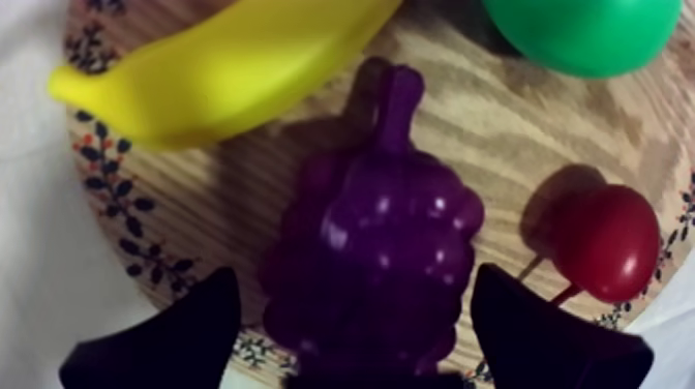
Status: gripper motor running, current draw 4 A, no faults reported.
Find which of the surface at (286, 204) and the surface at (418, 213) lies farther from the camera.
The surface at (286, 204)
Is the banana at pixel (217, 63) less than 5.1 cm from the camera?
No
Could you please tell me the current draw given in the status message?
4 A
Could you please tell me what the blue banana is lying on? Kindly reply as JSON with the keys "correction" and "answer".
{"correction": "The banana is yellow, not blue.", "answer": "It is lying on a wooden board."}
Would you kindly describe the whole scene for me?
A round wooden board with a leafy printed border rests on a white cloth, seen from above. On it are a toy bunch of purple grapes, a yellow banana, a small red fruit with a stem and a partly visible green object. Two dark gripper fingers reach in from the bottom, on either side of the grapes.
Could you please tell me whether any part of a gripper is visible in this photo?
Yes, dark gripper fingers are visible.
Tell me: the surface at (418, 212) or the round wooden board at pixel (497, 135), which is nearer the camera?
The surface at (418, 212)
